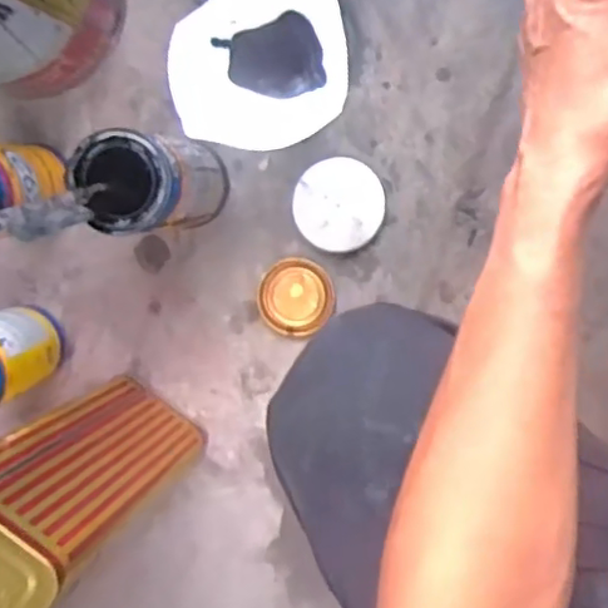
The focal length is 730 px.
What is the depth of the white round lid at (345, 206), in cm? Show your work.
Edges: (338, 156), (338, 256)
Actual size ≈ 8.5 cm
Size in pixels = 256 - 156 = 100 px
Distance = focal length × actual size / size in pixels = 730 × 8.5 / 100 = 62.0 cm
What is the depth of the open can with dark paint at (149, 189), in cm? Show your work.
Edges: (69, 181), (230, 181)
Actual size ≈ 12.5 cm
Size in pixels = 230 - 69 = 161 px
Distance = focal length × actual size / size in pixels = 730 × 12.5 / 161 = 56.7 cm
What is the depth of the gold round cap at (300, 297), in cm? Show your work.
Edges: (295, 257), (295, 338)
Actual size ≈ 7.1 cm
Size in pixels = 338 - 257 = 81 px
Distance = focal length × actual size / size in pixels = 730 × 7.1 / 81 = 64.0 cm
